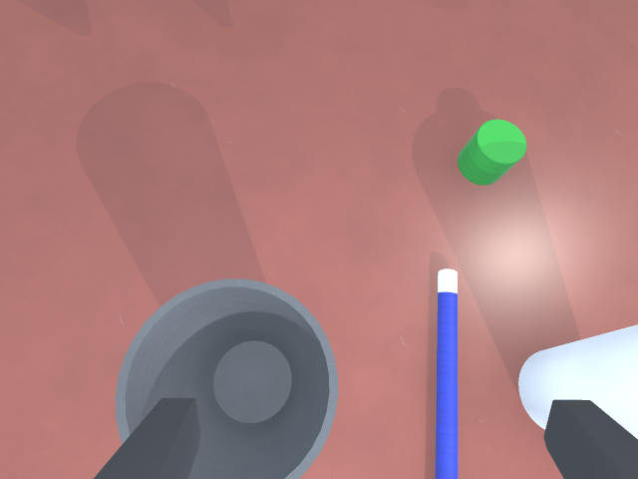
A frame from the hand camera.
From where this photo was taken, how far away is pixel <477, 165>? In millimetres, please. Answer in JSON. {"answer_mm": 269}
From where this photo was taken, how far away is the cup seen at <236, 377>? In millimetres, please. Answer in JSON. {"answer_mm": 229}
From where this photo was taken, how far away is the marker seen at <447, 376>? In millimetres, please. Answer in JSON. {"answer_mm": 231}
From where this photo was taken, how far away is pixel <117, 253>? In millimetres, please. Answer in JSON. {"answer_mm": 250}
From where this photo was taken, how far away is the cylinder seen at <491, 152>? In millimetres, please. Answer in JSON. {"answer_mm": 258}
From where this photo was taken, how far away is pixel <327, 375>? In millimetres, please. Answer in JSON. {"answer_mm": 138}
